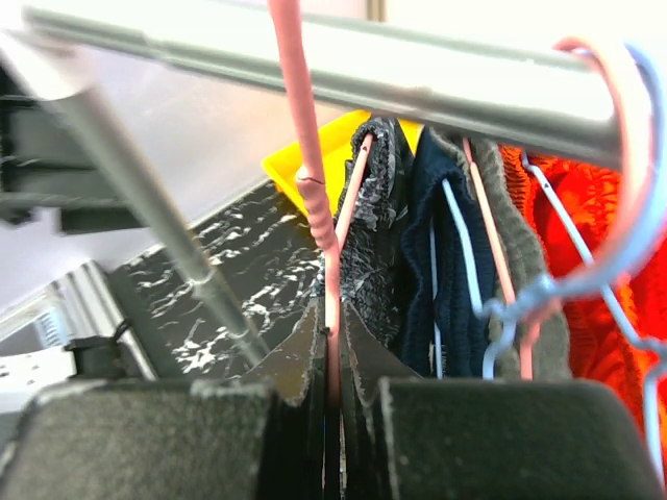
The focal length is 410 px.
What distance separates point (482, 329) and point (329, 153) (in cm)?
69.4

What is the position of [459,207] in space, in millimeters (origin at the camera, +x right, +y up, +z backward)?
(72, 28, -243)

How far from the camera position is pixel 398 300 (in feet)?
0.821

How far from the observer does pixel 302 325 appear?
0.371 feet

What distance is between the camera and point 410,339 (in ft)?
0.829

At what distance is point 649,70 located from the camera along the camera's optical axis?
73 millimetres

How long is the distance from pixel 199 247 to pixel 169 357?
452 mm

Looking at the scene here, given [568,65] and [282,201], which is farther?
[282,201]

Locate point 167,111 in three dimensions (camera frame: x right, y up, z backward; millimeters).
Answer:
(-294, 246, -699)

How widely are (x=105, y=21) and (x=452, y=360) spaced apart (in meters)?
0.233

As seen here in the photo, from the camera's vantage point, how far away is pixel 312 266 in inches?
28.42

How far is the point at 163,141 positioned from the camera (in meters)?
0.724

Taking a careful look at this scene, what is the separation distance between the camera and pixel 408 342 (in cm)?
25.2

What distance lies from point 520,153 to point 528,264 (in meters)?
0.070

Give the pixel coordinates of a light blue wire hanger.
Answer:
[584, 282]

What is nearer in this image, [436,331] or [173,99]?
[436,331]

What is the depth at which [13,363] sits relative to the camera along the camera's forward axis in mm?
466

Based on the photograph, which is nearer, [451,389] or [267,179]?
[451,389]
